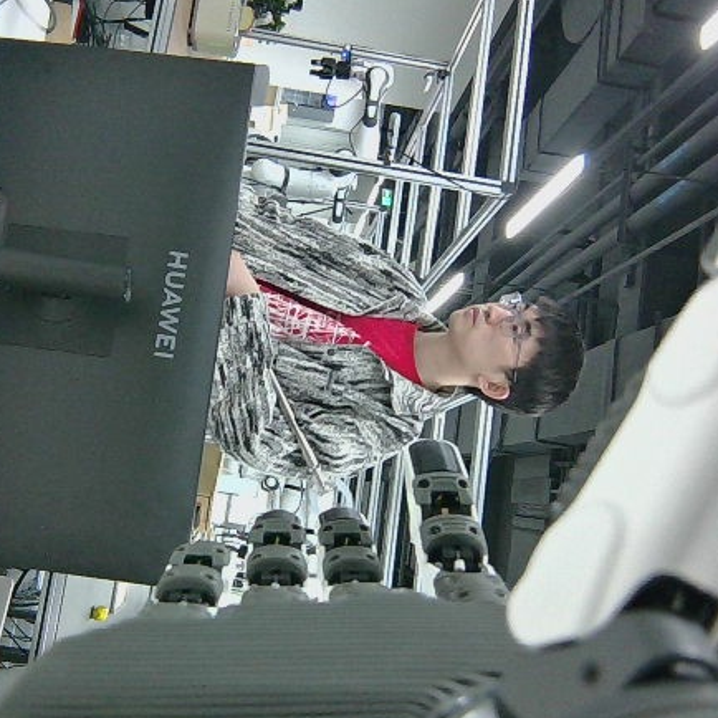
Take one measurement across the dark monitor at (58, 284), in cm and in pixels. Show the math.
True size ≈ 52.3 cm
Edge pixels: (19, 566), (92, 49)
Size in the image = sqrt((92 - 19)^2 + (566 - 49)^2) = 522 px
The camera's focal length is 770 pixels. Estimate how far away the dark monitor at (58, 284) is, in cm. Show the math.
Depth = focal length * true size / size in the image = 770 * 52.3 / 522 = 77.1 cm
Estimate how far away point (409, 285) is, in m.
1.550
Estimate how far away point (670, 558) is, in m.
0.082
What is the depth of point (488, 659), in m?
0.096
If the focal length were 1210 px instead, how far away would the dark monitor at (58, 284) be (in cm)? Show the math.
Depth = focal length * true size / size in the image = 1210 * 52.3 / 522 = 121.2 cm
